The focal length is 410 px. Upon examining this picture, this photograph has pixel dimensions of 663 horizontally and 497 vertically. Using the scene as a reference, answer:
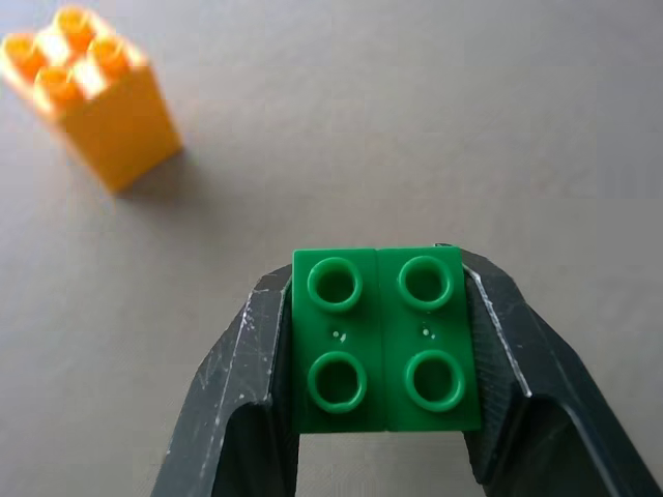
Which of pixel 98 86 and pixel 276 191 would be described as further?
pixel 276 191

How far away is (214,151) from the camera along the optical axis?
0.505 ft

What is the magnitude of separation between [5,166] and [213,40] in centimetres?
9.7

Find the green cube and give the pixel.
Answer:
(385, 337)

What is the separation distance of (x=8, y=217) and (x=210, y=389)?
12.5cm

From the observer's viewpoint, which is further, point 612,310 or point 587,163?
point 587,163

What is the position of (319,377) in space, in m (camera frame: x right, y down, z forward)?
(-0.002, 0.023, 0.073)

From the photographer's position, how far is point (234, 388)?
6.1cm

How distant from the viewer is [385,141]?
159mm

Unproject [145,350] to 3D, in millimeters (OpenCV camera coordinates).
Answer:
(-56, 30, 121)

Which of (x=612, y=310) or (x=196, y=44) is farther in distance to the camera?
(x=196, y=44)

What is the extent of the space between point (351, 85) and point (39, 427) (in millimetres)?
160

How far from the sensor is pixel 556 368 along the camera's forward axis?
61 mm

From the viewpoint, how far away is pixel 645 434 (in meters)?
0.111

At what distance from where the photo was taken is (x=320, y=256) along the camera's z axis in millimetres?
81

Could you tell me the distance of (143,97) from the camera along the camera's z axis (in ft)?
0.423

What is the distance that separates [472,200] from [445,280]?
0.080m

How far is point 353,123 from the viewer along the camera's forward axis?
162 mm
